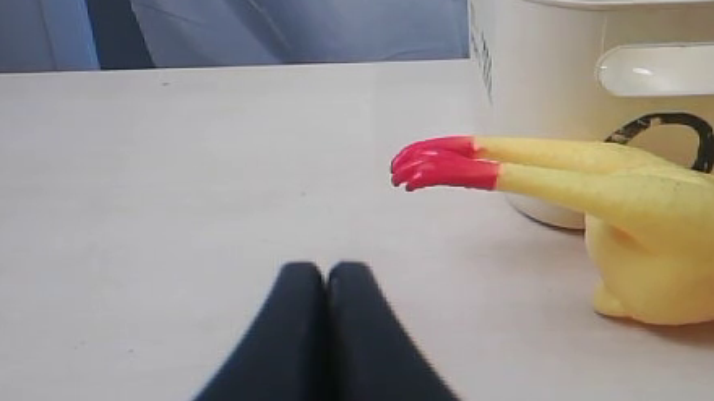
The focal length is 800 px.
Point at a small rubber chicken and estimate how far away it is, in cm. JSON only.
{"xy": [687, 245], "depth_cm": 35.3}
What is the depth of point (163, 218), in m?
0.51
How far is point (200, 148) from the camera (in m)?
0.59
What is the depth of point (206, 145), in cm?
59.5
